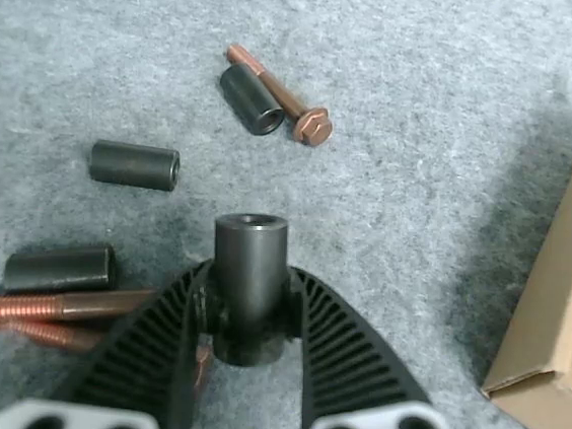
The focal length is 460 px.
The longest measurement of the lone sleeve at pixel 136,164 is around 35 millimeters.
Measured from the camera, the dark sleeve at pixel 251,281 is 113 millimeters away.
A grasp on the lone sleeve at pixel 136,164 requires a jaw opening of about 17 millimeters.
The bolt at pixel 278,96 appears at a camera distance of 219 millimeters.
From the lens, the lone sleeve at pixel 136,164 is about 183 millimeters away.
